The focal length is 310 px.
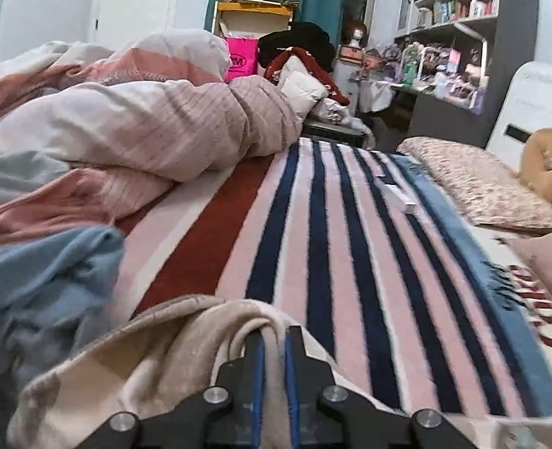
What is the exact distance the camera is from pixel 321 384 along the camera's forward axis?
0.08 metres

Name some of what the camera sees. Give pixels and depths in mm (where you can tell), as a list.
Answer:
- cream pants (156, 369)
- rumpled duvet (136, 119): 402 mm
- striped blanket (350, 244): 481 mm

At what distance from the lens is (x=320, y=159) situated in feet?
2.83

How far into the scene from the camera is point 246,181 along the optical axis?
64.0cm

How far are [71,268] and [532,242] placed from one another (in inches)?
30.55

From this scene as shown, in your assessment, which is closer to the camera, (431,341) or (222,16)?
(431,341)

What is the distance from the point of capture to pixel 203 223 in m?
0.47

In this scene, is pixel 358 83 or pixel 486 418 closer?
pixel 486 418

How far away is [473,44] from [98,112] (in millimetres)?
1895

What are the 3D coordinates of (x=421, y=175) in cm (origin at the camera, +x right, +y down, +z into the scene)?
(46.7, -16.5, 89.8)

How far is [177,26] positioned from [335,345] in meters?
2.96

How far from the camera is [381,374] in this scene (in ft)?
0.87

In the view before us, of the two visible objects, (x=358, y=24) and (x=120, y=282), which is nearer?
(x=120, y=282)

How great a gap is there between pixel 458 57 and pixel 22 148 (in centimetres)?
213.5

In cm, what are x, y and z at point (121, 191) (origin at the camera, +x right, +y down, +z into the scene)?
(-22.6, -5.3, 40.9)

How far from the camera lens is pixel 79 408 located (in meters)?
0.12

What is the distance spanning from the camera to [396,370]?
0.27 meters

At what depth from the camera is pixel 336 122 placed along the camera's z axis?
1688 mm
